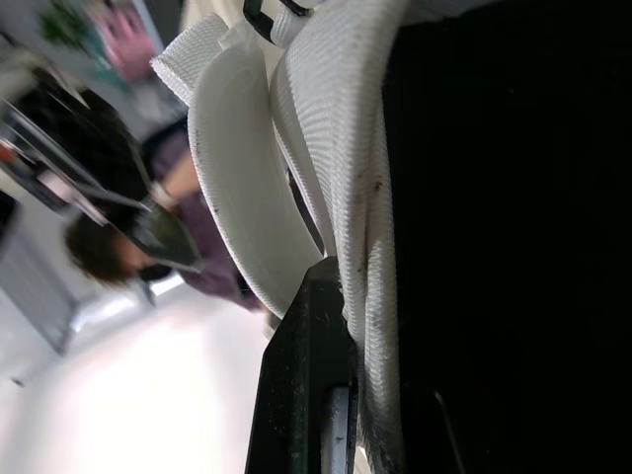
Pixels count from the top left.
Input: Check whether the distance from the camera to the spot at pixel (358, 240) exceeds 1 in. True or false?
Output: true
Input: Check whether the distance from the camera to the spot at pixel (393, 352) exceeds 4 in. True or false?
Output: false
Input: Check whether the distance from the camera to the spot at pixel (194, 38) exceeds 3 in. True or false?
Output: true
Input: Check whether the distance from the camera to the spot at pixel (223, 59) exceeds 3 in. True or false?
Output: true
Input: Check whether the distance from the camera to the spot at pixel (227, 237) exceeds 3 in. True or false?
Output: true
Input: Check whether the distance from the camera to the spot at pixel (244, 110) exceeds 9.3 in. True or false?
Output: false
